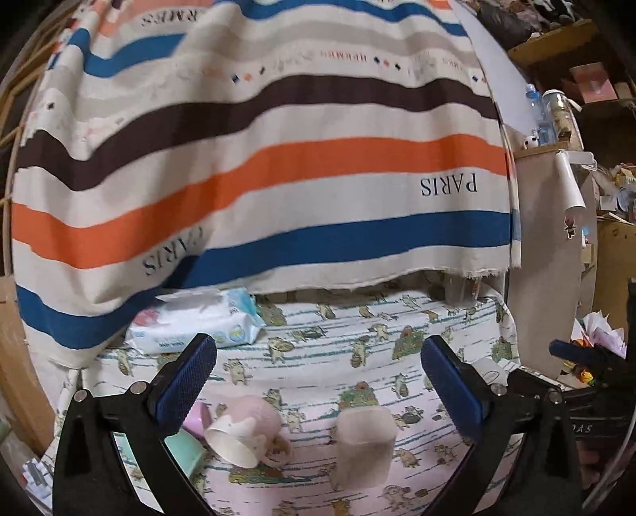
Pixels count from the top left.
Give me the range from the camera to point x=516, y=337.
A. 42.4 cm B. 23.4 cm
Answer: A
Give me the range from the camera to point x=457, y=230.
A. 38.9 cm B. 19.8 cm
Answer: A
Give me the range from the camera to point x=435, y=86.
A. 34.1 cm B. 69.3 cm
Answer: A
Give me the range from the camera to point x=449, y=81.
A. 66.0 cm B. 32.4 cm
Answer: B
